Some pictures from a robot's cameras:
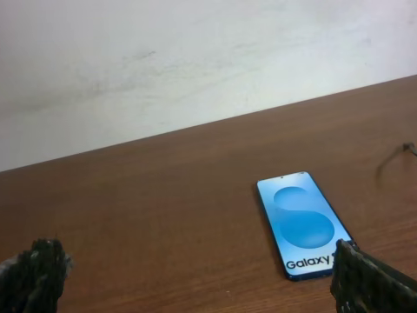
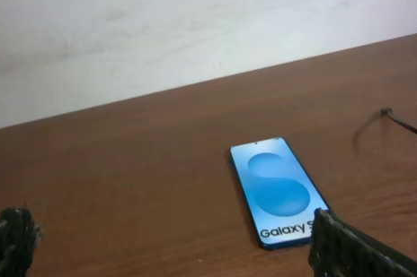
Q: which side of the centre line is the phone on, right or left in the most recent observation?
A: right
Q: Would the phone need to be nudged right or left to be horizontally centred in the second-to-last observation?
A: left
